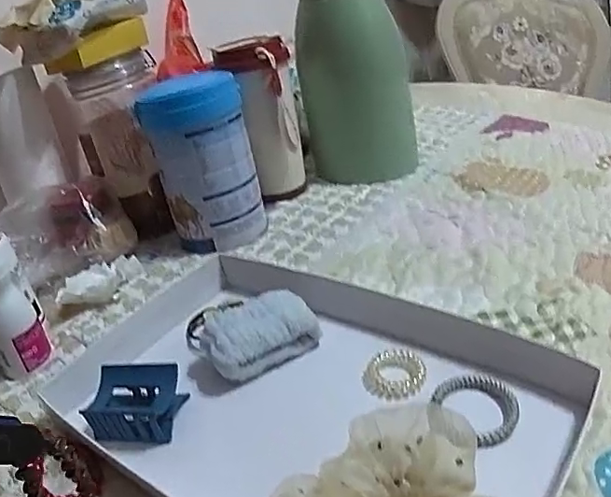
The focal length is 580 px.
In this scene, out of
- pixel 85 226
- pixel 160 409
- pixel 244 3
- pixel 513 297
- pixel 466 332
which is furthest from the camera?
pixel 244 3

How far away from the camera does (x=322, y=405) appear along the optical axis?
374 millimetres

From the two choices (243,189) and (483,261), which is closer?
(483,261)

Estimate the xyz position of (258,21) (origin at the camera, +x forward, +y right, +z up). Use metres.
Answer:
(1.041, -0.075, 0.437)

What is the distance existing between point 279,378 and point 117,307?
0.695 ft

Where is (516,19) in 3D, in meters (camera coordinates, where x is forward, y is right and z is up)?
(1.452, 0.590, 0.664)

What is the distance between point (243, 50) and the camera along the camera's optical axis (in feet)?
1.945

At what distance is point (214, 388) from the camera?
40.7 centimetres

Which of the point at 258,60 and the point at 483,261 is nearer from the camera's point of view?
the point at 483,261

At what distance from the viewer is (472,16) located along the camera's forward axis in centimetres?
148.4

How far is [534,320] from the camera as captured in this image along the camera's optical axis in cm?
42.7

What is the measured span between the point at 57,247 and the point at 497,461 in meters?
0.482

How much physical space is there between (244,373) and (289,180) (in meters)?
0.326

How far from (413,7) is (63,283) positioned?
1.421 metres

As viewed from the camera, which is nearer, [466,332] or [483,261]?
[466,332]

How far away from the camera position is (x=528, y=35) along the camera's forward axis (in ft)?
4.778

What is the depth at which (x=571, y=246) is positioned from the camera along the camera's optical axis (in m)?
0.518

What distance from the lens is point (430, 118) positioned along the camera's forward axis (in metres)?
0.894

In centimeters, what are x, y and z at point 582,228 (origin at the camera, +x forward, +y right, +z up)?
(54.4, 28.2, 3.4)

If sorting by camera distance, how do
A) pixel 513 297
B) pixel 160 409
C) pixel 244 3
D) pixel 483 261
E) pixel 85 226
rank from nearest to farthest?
1. pixel 160 409
2. pixel 513 297
3. pixel 483 261
4. pixel 85 226
5. pixel 244 3

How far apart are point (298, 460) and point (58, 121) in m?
0.500

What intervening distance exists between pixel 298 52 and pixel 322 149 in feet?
0.400

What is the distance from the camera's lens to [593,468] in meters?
0.297
